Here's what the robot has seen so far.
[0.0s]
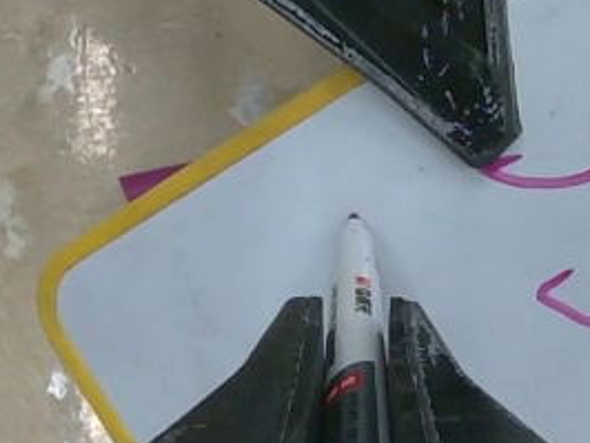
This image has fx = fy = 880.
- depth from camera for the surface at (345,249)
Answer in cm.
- approx. 17.9cm
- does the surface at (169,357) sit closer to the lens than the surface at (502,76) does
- no
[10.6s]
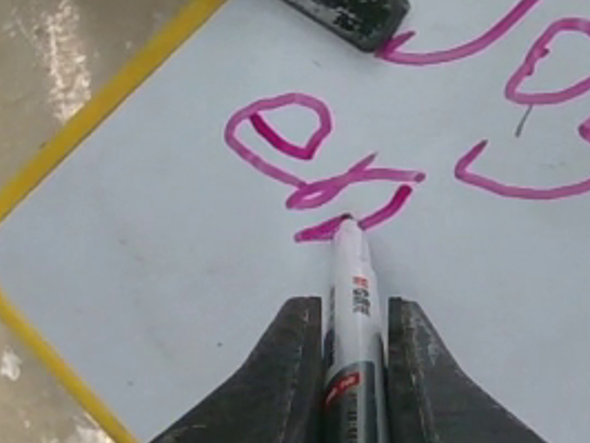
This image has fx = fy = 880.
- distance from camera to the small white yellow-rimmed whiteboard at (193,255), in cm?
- approx. 21.5cm
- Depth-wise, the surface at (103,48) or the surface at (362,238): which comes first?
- the surface at (362,238)
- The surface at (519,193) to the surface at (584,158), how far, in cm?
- approx. 1.6cm
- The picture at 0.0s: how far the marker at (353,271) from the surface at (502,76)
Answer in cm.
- approx. 5.1cm
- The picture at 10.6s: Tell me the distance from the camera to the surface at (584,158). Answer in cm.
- approx. 17.8cm
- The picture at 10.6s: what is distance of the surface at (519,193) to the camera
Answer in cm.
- approx. 18.5cm
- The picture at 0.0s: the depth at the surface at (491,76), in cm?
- approx. 17.6cm
